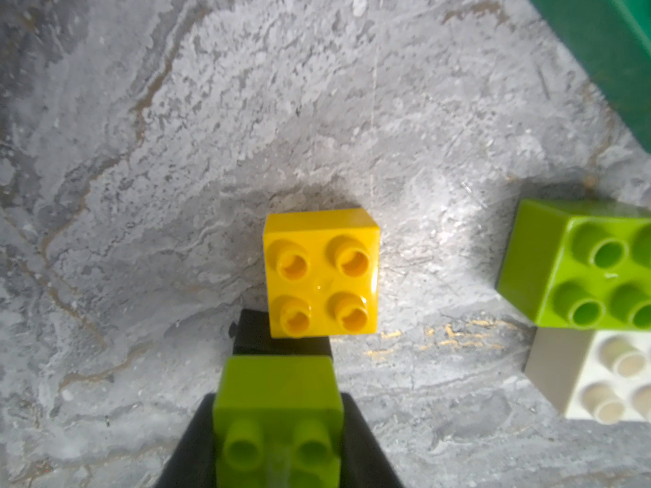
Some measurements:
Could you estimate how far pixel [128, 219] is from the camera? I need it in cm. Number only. 9.6
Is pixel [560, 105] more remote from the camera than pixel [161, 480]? yes
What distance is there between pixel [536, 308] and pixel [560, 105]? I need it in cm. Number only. 5.6
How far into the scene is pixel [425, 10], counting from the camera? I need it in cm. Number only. 8.8
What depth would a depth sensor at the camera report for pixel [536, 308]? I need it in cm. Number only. 10.2
